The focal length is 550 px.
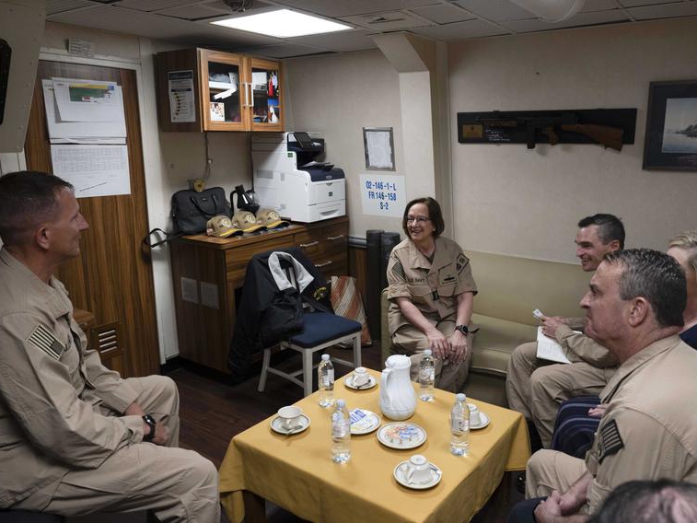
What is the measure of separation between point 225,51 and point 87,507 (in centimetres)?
321

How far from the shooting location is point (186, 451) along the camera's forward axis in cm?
203

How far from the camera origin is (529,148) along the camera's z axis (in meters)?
3.57

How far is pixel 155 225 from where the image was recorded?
3.75 m

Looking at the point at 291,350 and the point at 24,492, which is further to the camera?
the point at 291,350

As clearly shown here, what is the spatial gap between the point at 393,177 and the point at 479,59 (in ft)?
3.36

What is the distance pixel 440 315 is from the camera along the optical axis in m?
3.19

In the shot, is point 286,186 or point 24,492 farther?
point 286,186

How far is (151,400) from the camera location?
233 centimetres

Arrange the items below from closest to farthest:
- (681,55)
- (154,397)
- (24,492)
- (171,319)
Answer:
1. (24,492)
2. (154,397)
3. (681,55)
4. (171,319)

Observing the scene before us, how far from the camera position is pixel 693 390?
1.23 metres

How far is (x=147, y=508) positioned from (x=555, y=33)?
132 inches

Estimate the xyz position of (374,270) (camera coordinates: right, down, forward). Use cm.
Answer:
(20, 7, 424)

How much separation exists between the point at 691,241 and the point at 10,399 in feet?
7.58

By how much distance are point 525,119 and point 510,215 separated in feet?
2.11

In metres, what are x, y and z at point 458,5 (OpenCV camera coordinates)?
(0.54, -1.26, 2.67)

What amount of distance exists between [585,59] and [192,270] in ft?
9.30

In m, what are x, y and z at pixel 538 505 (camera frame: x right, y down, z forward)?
(0.58, 0.75, 1.68)

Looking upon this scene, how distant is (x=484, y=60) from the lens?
3651 mm

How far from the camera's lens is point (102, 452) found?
1.83 metres

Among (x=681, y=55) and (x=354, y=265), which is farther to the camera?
(x=354, y=265)

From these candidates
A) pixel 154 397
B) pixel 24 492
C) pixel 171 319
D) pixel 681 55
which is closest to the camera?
pixel 24 492

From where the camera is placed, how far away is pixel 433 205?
3.16 m
